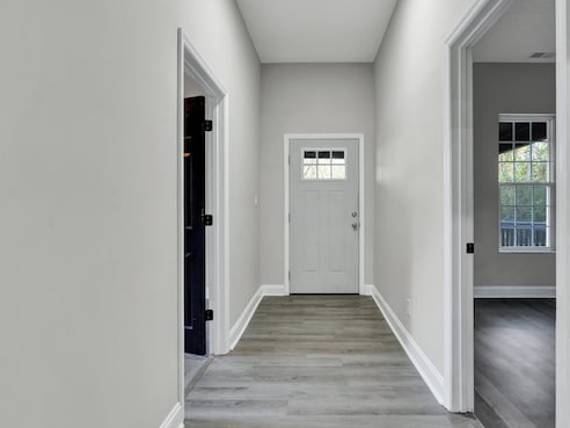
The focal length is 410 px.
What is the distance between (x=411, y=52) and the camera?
3026 mm

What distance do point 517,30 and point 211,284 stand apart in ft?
12.3

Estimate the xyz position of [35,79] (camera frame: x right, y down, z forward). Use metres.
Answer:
(-0.62, -0.34, 1.08)

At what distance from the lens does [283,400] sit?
2.35m

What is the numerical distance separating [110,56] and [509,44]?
4.30m

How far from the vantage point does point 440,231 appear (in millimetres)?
2280

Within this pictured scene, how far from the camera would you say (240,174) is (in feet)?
12.5

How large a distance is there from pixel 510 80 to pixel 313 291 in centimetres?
355

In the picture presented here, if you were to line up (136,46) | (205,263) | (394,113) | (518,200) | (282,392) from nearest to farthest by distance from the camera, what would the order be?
(136,46)
(282,392)
(205,263)
(394,113)
(518,200)

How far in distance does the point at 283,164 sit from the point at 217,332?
253 centimetres

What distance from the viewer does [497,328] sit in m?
3.61

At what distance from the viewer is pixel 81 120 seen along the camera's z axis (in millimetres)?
1268

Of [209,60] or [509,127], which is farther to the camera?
[509,127]

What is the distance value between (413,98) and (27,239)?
263 centimetres

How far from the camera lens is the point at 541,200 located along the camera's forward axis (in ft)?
16.0

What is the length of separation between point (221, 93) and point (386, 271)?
2.34 meters

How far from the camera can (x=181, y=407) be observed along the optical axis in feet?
6.91

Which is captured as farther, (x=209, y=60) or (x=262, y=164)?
(x=262, y=164)

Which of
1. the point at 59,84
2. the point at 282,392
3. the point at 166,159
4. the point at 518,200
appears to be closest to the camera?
the point at 59,84

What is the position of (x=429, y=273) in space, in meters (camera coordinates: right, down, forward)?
(0.91, 0.37, 2.53)

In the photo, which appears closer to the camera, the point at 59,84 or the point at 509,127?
the point at 59,84

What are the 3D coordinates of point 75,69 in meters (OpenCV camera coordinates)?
(-0.60, -0.42, 1.24)

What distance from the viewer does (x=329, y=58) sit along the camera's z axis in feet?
16.2
